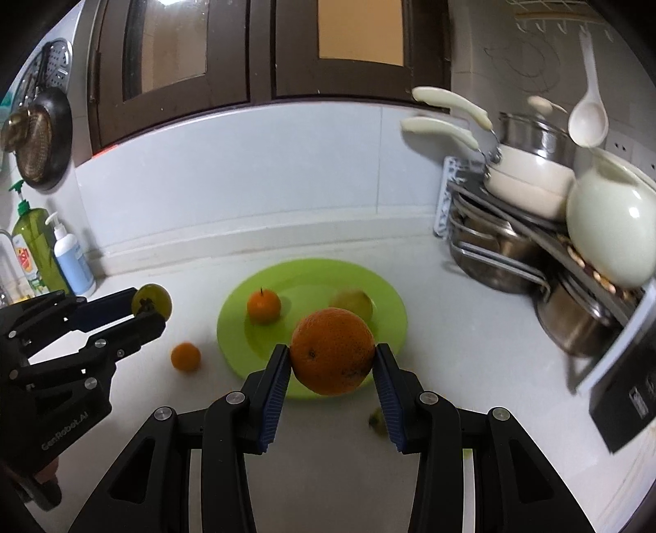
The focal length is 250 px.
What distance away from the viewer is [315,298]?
0.33m

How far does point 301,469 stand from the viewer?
164 mm

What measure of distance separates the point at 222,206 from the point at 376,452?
0.41 metres

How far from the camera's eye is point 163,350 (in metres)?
0.25

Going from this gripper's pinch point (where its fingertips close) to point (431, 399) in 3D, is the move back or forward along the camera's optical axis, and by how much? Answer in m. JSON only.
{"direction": "back", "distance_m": 0.055}

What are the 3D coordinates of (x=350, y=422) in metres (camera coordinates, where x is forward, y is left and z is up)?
(0.200, -0.016, -0.125)

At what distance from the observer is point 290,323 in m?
0.29

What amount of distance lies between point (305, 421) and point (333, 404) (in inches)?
1.25

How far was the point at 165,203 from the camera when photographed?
0.35 meters

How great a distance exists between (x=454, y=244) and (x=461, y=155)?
0.23 m

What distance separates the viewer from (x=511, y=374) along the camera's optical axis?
8.72 inches

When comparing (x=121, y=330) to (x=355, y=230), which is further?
(x=355, y=230)

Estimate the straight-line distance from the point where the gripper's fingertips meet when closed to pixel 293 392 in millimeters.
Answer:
104

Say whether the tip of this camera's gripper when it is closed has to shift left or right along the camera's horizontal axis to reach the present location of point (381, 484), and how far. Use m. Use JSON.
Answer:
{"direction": "right", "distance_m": 0.039}

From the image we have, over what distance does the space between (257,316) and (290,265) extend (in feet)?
0.35

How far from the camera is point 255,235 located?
415 millimetres

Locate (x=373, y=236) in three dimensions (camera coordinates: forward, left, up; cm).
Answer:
(46.1, -7.7, 8.4)

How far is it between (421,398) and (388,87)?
50.1 cm

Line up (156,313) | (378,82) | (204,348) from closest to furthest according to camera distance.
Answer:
1. (156,313)
2. (204,348)
3. (378,82)

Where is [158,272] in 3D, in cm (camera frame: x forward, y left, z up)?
(38.6, 31.9, 1.6)

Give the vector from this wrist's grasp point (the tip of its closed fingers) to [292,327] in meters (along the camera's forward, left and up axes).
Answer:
(0.157, 0.047, -0.016)

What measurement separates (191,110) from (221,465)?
0.50 metres

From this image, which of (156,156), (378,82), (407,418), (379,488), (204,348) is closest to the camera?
(407,418)

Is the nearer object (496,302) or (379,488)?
(379,488)

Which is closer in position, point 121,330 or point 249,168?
point 121,330

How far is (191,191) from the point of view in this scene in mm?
358

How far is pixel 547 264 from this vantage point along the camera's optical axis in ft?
0.92
